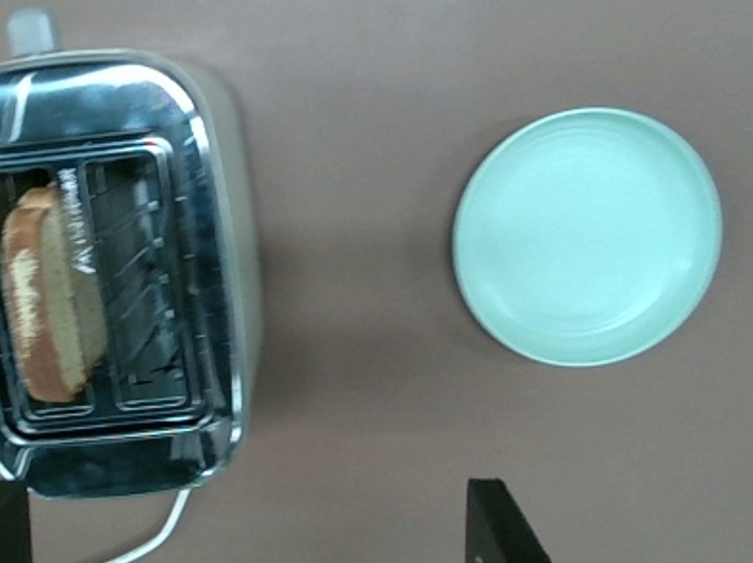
Suppose the picture is shown in a mirror. Does the pale green plate at pixel (x=587, y=230) then appear on the right?
no
If the pale green plate at pixel (x=587, y=230) were shoved to the left across the picture, would it head toward the middle or the edge?
the middle
Reading the photo left to right like a line of English text, do you come to the toaster after or before the photo's centre?
before
